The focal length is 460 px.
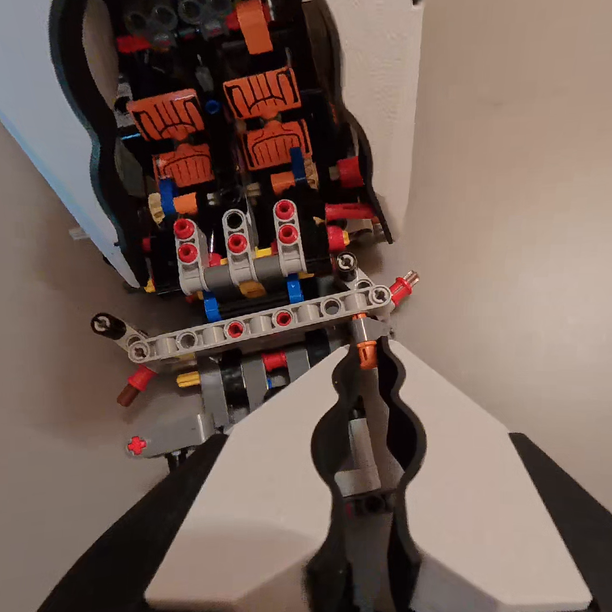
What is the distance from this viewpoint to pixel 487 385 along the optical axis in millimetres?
154

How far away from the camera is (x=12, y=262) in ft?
0.70

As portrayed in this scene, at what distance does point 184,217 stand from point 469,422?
0.12 metres

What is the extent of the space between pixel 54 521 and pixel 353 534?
0.12 meters

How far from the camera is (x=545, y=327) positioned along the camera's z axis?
0.15 meters

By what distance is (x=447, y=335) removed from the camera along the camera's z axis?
0.16 meters

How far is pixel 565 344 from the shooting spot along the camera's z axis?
0.15m

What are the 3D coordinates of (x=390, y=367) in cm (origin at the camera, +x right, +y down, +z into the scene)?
(2.3, 1.7, 11.8)

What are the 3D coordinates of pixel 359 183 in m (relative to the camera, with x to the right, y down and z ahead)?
(0.020, -0.039, 0.162)

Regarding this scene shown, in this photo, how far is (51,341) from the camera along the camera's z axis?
199 millimetres

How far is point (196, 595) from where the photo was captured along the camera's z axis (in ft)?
0.20

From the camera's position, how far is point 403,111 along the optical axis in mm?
129

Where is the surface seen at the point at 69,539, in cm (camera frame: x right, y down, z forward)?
(-8.8, 9.0, 17.4)

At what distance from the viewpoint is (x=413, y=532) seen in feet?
0.22
